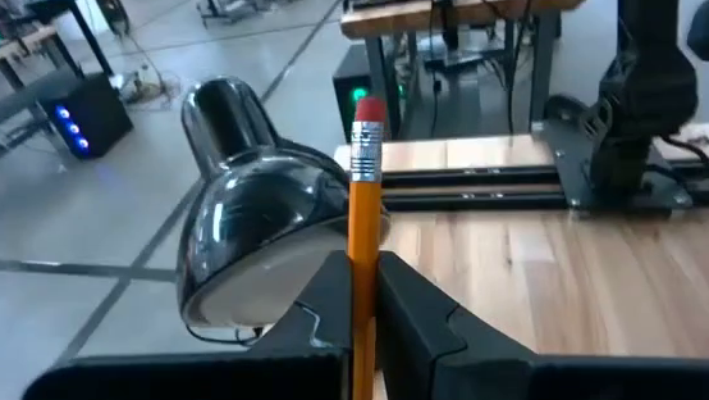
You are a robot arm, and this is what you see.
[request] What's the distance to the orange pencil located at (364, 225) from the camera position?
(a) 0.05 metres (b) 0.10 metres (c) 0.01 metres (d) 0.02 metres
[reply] b
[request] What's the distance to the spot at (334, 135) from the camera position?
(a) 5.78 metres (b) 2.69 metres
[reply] b
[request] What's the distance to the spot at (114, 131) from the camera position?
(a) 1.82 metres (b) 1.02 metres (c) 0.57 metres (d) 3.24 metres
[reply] d
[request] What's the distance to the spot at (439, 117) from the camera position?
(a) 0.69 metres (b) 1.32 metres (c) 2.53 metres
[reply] c
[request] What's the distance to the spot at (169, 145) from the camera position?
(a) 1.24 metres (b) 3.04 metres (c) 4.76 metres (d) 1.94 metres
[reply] b
